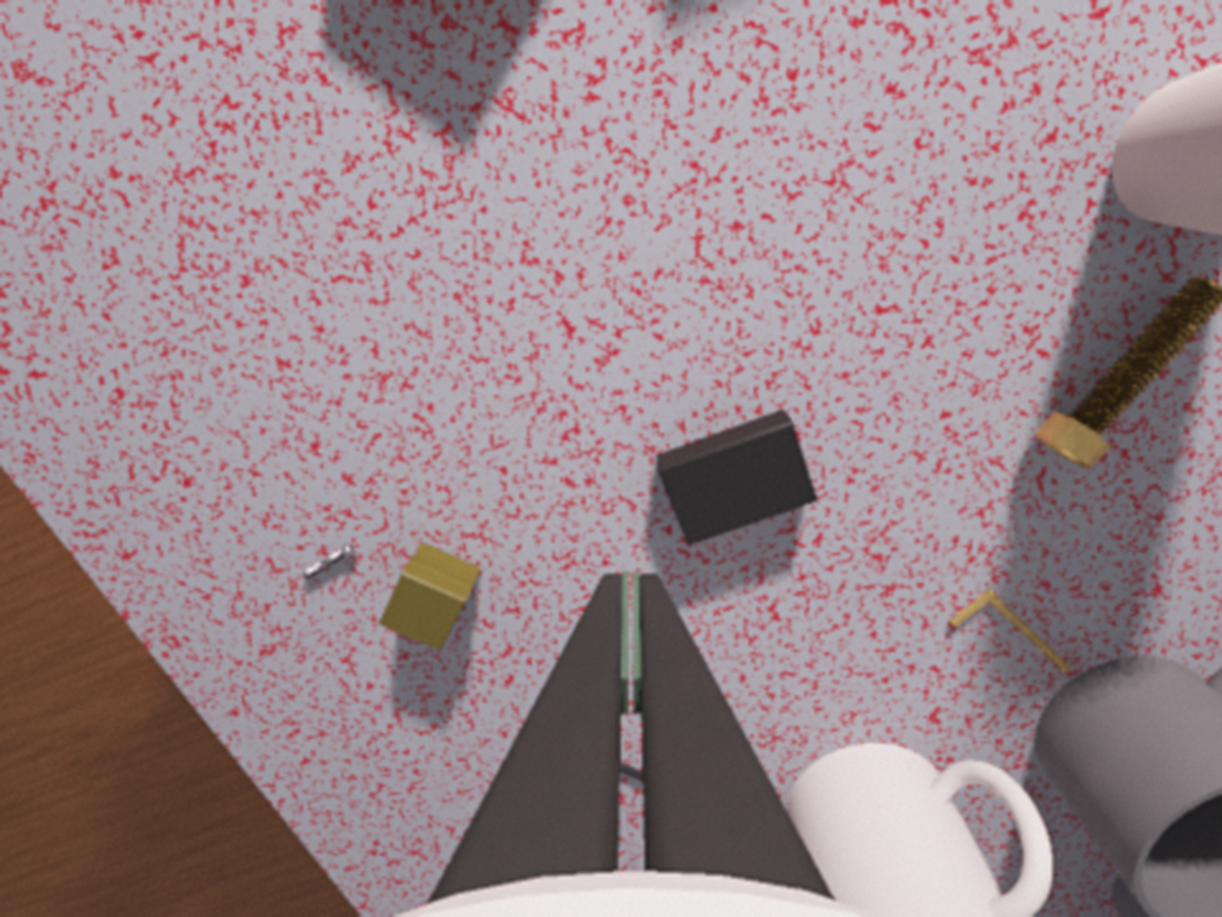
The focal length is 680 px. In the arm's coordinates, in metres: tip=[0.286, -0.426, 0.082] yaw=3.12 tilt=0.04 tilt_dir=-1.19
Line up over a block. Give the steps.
Block: pixel (737, 477)
Going straight down, the gripper lands at: (635, 410)
Error right in the image ≈ 0.042 m
Error up in the image ≈ -0.023 m
Image right, in the arm's axes = (cos(yaw), sin(yaw)) = (cos(3.12), sin(3.12)) = (-1.000, 0.022)
Image up, in the arm's axes = (-sin(yaw), cos(yaw)) = (-0.022, -1.000)
Move = error right × image right + error up × image up = 0.042 × (-1.000, 0.022) + (-0.023) × (-0.022, -1.000) = (-0.041, 0.024) m
Goal = tip + move = (0.286, -0.426) + (-0.041, 0.024) = (0.245, -0.402) m
Length of the move = √((-0.041)² + 0.024²) = 0.048 m
Lined up already (within 0.02 m)? 0.048 ≥ 0.02, so no
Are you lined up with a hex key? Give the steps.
Hex key: pixel (1014, 620)
Going straight down, the gripper lands at: (635, 410)
Error right in the image ≈ 0.178 m
Error up in the image ≈ -0.102 m
Image right, in the arm's axes = (cos(yaw), sin(yaw)) = (cos(3.12), sin(3.12)) = (-1.000, 0.022)
Image up, in the arm's axes = (-sin(yaw), cos(yaw)) = (-0.022, -1.000)
Move = error right × image right + error up × image up = 0.178 × (-1.000, 0.022) + (-0.102) × (-0.022, -1.000) = (-0.176, 0.106) m
Goal = tip + move = (0.286, -0.426) + (-0.176, 0.106) = (0.110, -0.320) m
Length of the move = √((-0.176)² + 0.106²) = 0.205 m
Lined up (within 0.02 m)? 0.205 ≥ 0.02, so no
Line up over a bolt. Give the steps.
Bolt: pixel (329, 561)
Going straight down, the gripper lands at: (635, 410)
Error right in the image ≈ -0.141 m
Error up in the image ≈ -0.070 m
Image right, in the arm's axes = (cos(yaw), sin(yaw)) = (cos(3.12), sin(3.12)) = (-1.000, 0.022)
Image up, in the arm's axes = (-sin(yaw), cos(yaw)) = (-0.022, -1.000)
Move = error right × image right + error up × image up = -0.141 × (-1.000, 0.022) + (-0.070) × (-0.022, -1.000) = (0.143, 0.067) m
Goal = tip + move = (0.286, -0.426) + (0.143, 0.067) = (0.429, -0.359) m
Length of the move = √(0.143² + 0.067²) = 0.158 m
Lined up already (within 0.02 m)? 0.158 ≥ 0.02, so no
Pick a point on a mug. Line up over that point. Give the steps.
Mug: pixel (912, 836)
Going straight down, the gripper lands at: (635, 410)
Error right in the image ≈ 0.121 m
Error up in the image ≈ -0.179 m
Image right, in the arm's axes = (cos(yaw), sin(yaw)) = (cos(3.12), sin(3.12)) = (-1.000, 0.022)
Image up, in the arm's axes = (-sin(yaw), cos(yaw)) = (-0.022, -1.000)
Move = error right × image right + error up × image up = 0.121 × (-1.000, 0.022) + (-0.179) × (-0.022, -1.000) = (-0.117, 0.182) m
Goal = tip + move = (0.286, -0.426) + (-0.117, 0.182) = (0.169, -0.244) m
Length of the move = √((-0.117)² + 0.182²) = 0.216 m
Lined up already (within 0.02 m)? 0.216 ≥ 0.02, so no
